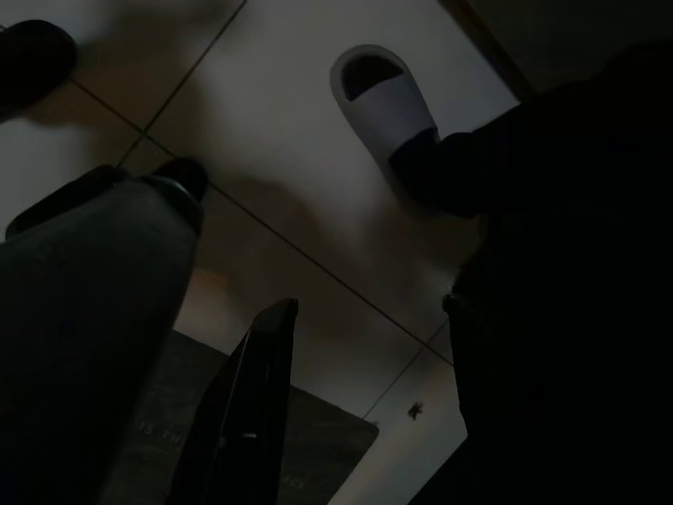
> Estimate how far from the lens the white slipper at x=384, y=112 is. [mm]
It's about 535 mm away.
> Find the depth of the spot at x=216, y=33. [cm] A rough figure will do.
It's about 51 cm away.
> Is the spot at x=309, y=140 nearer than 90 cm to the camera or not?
Yes.
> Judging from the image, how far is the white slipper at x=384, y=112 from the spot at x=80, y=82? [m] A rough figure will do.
It comes to 0.36 m.
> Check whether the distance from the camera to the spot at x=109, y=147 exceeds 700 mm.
No.
